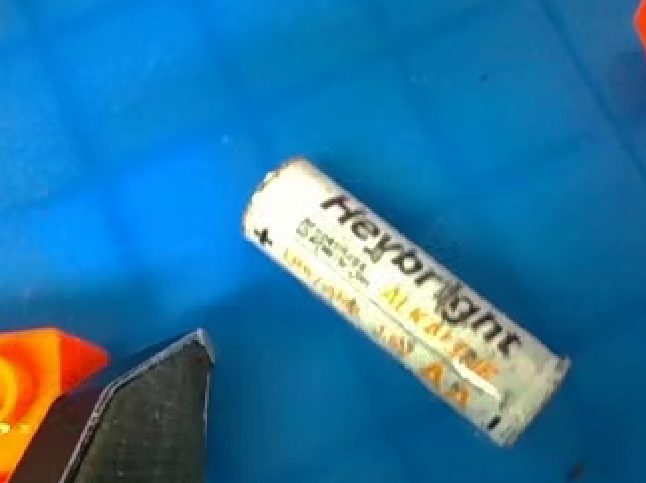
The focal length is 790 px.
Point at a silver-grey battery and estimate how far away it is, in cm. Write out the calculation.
Pixel: (474, 358)
Edges: (257, 192), (542, 409)
Apparent size = √((542 - 257)² + (409 - 192)²) = 358 px
True size ≈ 4.8 cm
Depth = focal length × true size / apparent size = 790 × 4.8 / 358 = 10.6 cm
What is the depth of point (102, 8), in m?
0.127
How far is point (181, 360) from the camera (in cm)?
9.8
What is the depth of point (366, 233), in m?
0.106
